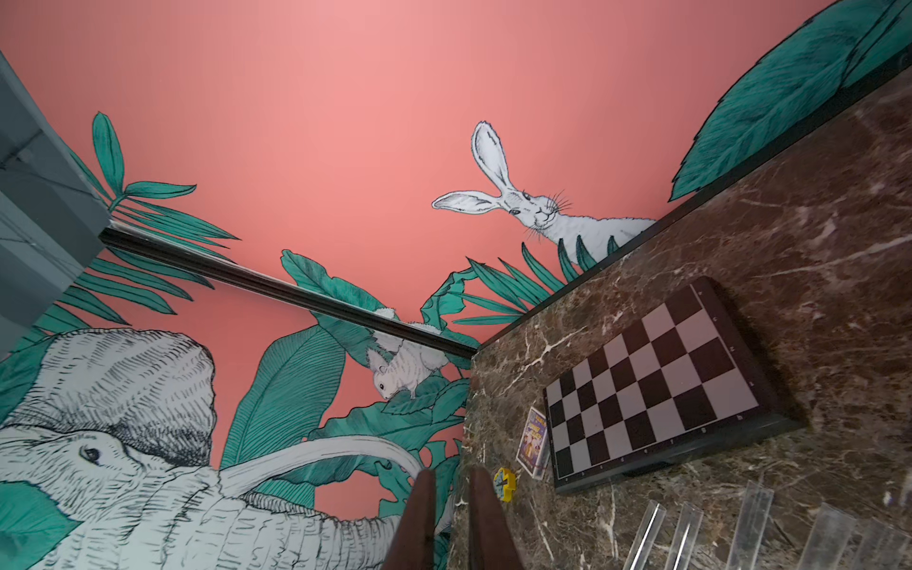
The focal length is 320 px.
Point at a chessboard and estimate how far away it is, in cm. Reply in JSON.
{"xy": [669, 396], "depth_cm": 32.7}
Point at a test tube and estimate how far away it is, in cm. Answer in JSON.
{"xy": [653, 517], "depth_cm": 33.4}
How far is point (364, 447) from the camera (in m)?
0.777
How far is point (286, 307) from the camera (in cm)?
84.1
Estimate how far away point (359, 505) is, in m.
0.726
